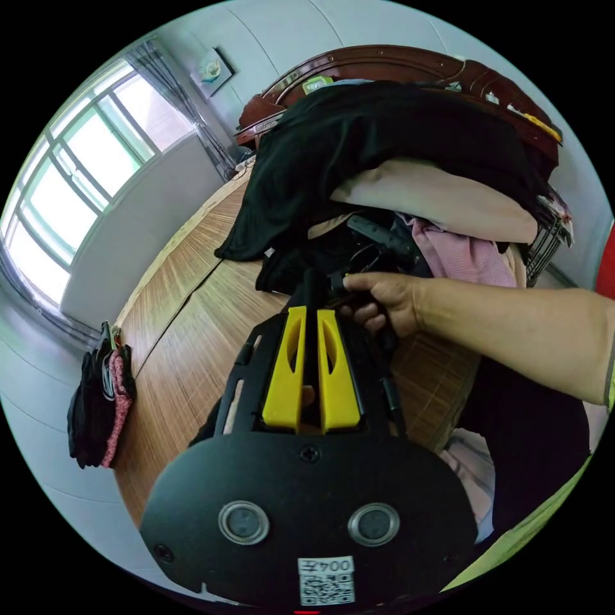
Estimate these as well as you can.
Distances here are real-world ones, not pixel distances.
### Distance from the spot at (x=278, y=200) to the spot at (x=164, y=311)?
About 564 mm apart.

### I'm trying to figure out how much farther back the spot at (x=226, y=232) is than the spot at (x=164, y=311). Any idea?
That's about 84 mm.

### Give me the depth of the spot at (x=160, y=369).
Roughly 426 mm.

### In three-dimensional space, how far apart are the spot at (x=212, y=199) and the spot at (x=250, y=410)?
They're about 1416 mm apart.

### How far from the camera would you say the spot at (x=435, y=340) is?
I'd estimate 235 mm.

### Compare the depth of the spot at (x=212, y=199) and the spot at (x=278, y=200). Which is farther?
Looks like the spot at (x=212, y=199).

